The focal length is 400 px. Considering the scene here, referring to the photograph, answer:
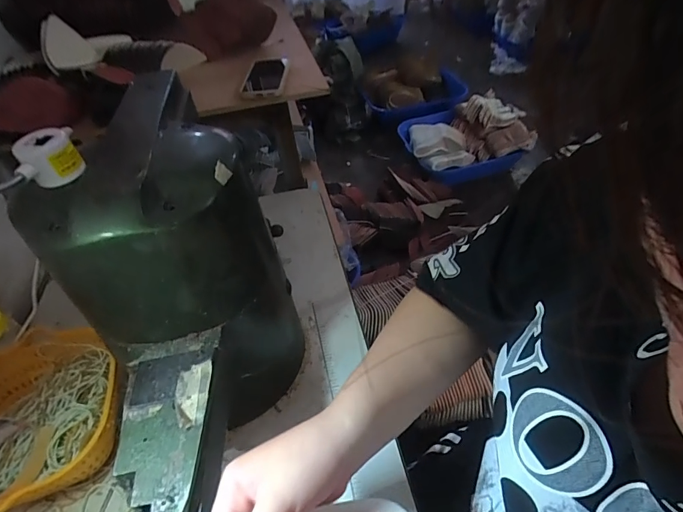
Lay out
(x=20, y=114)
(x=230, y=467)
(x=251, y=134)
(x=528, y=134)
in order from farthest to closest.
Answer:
(x=528, y=134), (x=251, y=134), (x=20, y=114), (x=230, y=467)

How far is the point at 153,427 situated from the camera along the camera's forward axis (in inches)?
12.82

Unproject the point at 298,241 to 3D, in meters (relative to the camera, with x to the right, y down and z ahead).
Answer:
(-0.080, -0.026, 0.743)

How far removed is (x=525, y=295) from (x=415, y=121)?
5.571 ft

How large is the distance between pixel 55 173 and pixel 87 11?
0.658 metres

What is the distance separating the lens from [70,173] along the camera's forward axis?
328mm

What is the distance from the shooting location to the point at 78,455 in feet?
1.384

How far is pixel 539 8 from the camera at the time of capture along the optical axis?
181.7cm

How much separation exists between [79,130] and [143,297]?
1.647 feet

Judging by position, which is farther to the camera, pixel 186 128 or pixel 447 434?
pixel 447 434

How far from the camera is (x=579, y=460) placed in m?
0.215

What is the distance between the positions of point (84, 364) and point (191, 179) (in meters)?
0.348

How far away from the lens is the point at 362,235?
1580 millimetres

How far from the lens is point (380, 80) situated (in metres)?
1.887

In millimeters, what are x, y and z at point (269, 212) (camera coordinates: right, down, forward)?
(-138, -84, 765)

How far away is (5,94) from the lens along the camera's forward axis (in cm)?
63.5

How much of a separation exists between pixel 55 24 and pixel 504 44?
2.063m

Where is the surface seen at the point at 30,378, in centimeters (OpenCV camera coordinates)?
(-41.7, 16.5, 53.6)

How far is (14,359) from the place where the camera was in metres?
0.525

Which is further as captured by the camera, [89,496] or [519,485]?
[89,496]

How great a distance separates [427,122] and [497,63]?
61.8 cm

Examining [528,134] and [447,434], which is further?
[528,134]

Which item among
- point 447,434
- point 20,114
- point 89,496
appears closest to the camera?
point 89,496
